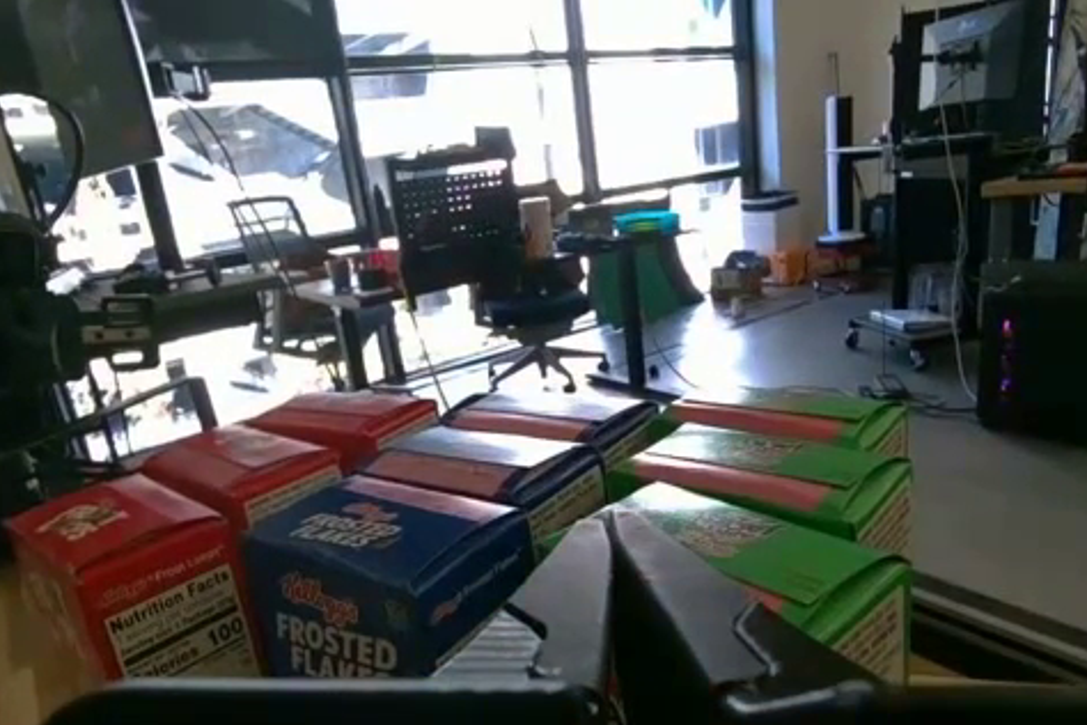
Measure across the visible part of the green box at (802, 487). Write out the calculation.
Physical span ≈ 7.6 cm
Edges: (638, 455), (908, 508)
Span in the image = √((908 - 638)² + (508 - 455)²) = 275 px
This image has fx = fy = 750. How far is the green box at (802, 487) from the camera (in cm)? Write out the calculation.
Depth = focal length · physical span / span in the image = 750 · 7.6 / 275 = 20.7 cm
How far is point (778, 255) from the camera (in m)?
5.33
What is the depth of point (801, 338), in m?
4.20
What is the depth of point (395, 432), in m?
0.29
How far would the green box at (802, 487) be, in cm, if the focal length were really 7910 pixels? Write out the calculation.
Depth = focal length · physical span / span in the image = 7910 · 7.6 / 275 = 218.6 cm
